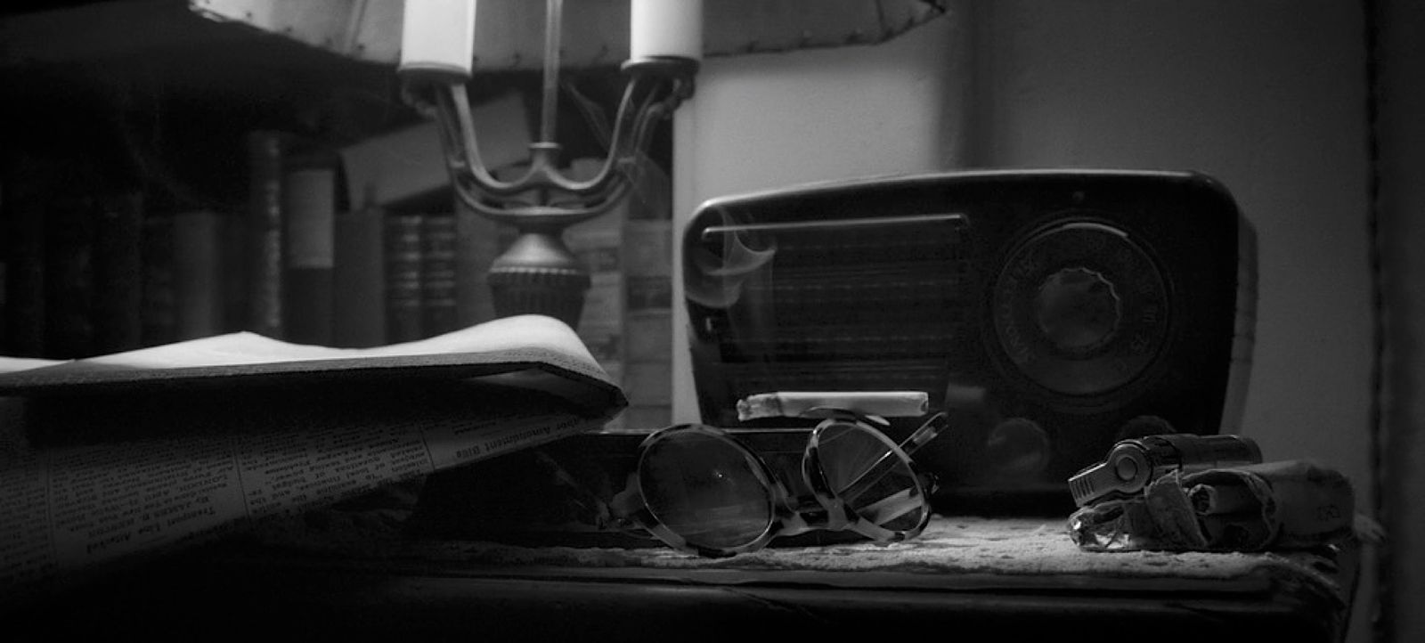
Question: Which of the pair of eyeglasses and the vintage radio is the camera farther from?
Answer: vintage radio

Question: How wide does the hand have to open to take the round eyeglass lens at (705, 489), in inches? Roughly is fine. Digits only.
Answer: 2

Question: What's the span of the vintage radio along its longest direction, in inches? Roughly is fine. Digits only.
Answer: 10

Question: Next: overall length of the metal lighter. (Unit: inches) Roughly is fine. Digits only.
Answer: 3

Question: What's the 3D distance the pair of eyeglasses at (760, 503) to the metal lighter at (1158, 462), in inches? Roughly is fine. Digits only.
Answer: 6

